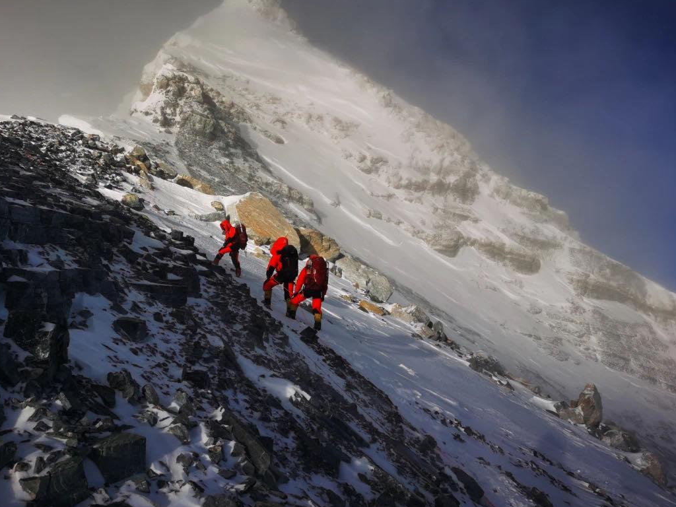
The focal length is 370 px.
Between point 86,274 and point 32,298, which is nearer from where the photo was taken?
point 32,298

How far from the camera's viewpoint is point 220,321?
6518mm

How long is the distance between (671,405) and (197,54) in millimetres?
90038

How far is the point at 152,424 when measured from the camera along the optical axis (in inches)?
133

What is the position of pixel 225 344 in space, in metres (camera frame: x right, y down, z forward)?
(-1.73, 1.37, 5.57)

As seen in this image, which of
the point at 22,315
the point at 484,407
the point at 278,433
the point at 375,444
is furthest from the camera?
the point at 484,407

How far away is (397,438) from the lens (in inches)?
288

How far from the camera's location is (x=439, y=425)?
9245mm

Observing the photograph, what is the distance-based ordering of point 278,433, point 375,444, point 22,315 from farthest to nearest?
point 375,444 > point 278,433 > point 22,315

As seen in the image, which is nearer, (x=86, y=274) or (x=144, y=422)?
(x=144, y=422)

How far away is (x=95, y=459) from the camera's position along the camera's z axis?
2723mm

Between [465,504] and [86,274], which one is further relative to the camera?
[465,504]

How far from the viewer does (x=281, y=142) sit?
167 ft

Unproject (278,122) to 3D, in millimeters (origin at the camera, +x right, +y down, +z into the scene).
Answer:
(-9649, -21223, 57130)

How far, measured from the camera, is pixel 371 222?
49.9 m

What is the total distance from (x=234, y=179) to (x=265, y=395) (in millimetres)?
28602

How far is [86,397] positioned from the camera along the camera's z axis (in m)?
3.23

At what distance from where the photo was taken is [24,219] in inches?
184

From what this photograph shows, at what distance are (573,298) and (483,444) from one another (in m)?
70.1

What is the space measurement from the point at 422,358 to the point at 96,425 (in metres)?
12.5

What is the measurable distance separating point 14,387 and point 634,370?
75368 millimetres

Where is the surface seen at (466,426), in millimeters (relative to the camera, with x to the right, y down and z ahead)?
(3292, 4453, 10213)

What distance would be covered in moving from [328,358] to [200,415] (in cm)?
483
